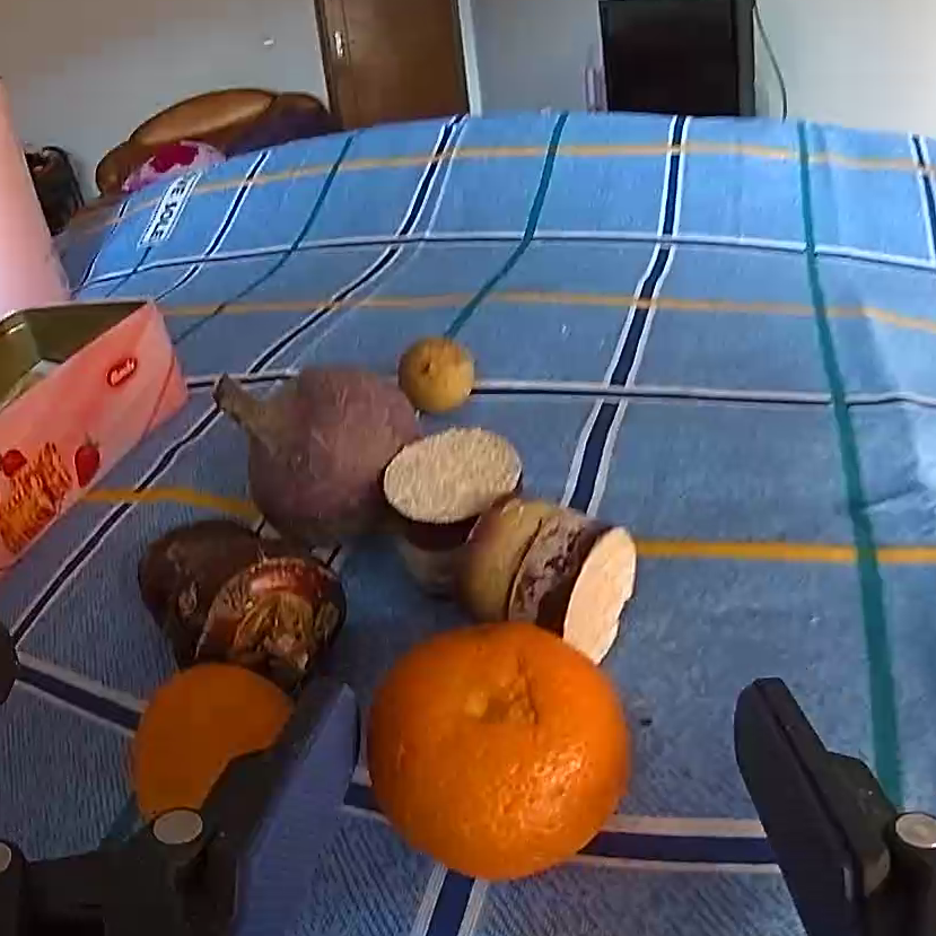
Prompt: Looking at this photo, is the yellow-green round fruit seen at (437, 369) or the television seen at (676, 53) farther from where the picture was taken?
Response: the television

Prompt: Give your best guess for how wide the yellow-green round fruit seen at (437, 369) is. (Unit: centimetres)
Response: 2.7 centimeters

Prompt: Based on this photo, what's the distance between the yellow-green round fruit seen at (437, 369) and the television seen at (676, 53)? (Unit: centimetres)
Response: 172.1 centimeters

